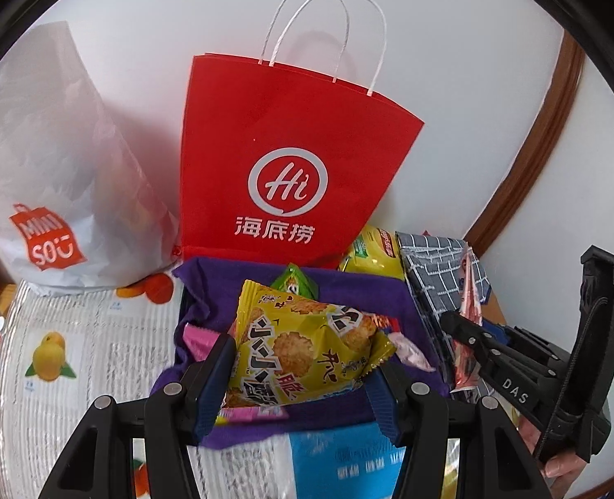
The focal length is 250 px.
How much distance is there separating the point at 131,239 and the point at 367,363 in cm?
26.3

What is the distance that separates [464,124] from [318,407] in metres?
0.527

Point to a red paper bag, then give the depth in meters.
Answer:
(287, 162), 0.241 meters

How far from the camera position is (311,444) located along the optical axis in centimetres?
16.5

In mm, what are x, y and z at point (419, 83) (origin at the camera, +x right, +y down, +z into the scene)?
(180, -269, 309)

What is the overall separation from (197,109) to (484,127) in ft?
1.708

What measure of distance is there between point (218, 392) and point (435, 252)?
1.602ft

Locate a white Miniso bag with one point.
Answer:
[45,186]

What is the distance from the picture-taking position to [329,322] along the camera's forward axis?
0.096m

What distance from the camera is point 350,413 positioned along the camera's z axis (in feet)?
0.780

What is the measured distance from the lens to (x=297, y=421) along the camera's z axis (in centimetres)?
20.9

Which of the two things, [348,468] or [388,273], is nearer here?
[348,468]

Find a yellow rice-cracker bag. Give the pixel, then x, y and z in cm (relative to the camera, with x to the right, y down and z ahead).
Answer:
(300,351), at (-0.2, 3.9, 9.1)

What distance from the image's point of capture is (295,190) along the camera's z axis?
0.266 m

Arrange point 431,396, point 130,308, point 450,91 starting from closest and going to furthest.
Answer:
point 431,396 → point 130,308 → point 450,91

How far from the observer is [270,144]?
223 millimetres

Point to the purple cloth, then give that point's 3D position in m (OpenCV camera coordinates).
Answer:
[361,293], at (0.084, 0.067, 0.377)

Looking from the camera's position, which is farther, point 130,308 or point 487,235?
point 487,235

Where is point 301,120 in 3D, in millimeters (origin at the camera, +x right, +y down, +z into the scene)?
(-4, -119, 211)

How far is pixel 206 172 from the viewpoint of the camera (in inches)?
8.98

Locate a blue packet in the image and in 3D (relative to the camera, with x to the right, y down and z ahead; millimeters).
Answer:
(341,470), at (32, 183, 150)

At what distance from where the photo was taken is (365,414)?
0.749ft
